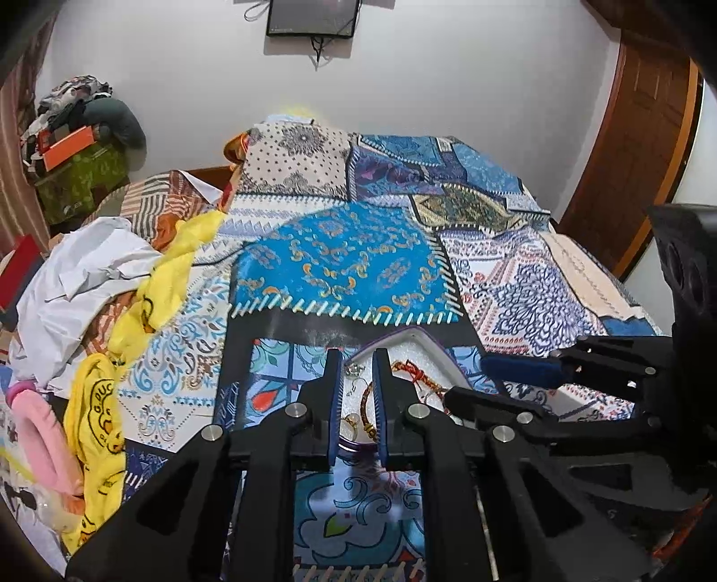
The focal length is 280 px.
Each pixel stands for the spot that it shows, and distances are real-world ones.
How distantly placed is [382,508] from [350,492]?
0.022m

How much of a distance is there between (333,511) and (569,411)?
17.5 cm

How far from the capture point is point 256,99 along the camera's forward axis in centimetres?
105.2

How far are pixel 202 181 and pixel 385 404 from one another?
3.062 feet

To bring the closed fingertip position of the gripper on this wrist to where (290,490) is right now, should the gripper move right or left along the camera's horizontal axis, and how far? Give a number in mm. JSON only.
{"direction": "left", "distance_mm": 16}

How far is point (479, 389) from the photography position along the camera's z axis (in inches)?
7.62

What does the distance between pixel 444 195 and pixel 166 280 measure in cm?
47.3

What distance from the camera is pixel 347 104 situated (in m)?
1.163

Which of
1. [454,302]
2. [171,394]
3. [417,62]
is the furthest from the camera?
[417,62]

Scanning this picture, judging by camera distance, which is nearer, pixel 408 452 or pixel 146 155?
pixel 408 452

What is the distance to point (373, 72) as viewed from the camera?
1.049 meters

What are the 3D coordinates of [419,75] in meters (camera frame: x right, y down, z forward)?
(0.307, -1.091, 1.077)

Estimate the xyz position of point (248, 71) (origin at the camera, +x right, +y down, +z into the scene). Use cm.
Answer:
(-52.7, -103.9, 93.1)

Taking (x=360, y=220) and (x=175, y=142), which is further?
(x=175, y=142)

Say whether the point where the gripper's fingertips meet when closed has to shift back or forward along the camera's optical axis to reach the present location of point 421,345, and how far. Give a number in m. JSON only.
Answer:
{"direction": "forward", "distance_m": 0.060}

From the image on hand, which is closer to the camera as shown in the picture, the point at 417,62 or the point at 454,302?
the point at 454,302

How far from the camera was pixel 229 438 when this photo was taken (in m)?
0.065

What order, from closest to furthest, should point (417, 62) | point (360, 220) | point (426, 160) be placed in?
point (360, 220)
point (426, 160)
point (417, 62)

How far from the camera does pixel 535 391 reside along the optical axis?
0.519 feet

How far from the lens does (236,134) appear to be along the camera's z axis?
3.798 ft

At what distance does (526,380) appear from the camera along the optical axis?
0.416 feet

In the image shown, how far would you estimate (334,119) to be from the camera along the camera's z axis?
3.985 ft

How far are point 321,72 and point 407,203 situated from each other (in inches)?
43.04

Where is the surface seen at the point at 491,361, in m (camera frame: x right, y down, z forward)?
(0.077, 0.042, 0.143)

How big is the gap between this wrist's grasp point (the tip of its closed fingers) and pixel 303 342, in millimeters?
86

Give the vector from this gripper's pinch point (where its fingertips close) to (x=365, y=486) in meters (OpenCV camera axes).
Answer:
(0.004, 0.086, 0.005)

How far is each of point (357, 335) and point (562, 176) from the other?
7.636ft
